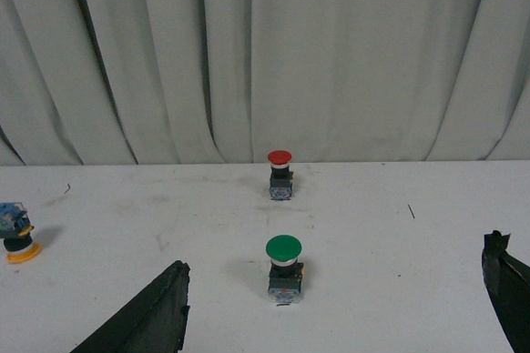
gripper advance to level with the green button seen at column 283, row 268: 21.1cm.
lateral and vertical TCP move to the green button seen at column 283, row 268: 1.7cm to the left and 20.4cm down.
